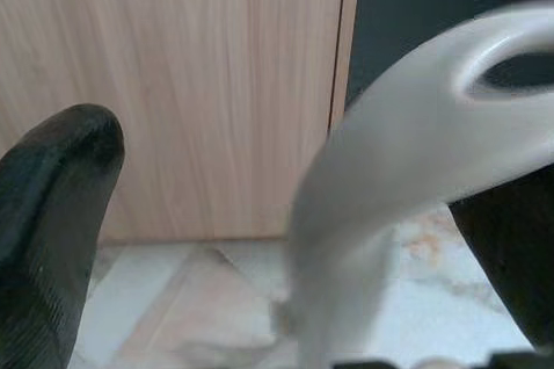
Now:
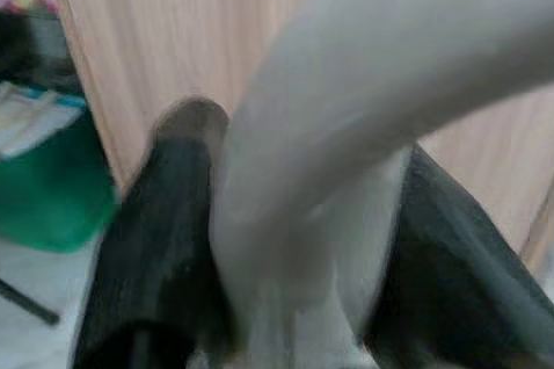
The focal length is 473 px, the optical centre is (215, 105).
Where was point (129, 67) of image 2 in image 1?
out of view
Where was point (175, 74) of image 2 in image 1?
[14, 57]
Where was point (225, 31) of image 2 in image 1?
[53, 7]
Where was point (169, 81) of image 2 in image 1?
[9, 65]
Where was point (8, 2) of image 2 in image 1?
out of view
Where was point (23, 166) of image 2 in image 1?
out of view
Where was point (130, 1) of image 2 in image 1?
out of view
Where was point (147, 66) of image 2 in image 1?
out of view
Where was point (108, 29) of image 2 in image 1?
out of view
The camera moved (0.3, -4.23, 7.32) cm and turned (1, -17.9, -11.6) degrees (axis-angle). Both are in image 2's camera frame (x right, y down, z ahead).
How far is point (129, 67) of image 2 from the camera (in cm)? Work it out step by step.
Same point in image 1: out of view, so can't triangulate
Depth by eye ≈ 58.2 cm
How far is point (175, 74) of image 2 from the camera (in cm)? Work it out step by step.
Same point in image 1: (14, 57)
Lens distortion: small
With the camera's turn undone = (14, 57) rotated by (-1, 17.9, 11.6) degrees = (183, 46)
Disparity in y = 46 - 74 = -28 px
Pixels from centre = 46 - 105 = -59 px
Depth = (focal length · move down - pixels from centre · move ahead) / disparity = (473 · (-4.23) - (-59) · 7.32) / (-28) = (-2000.79 - (-431.88)) / (-28) = -1568.91 / (-28) = 56.0 cm
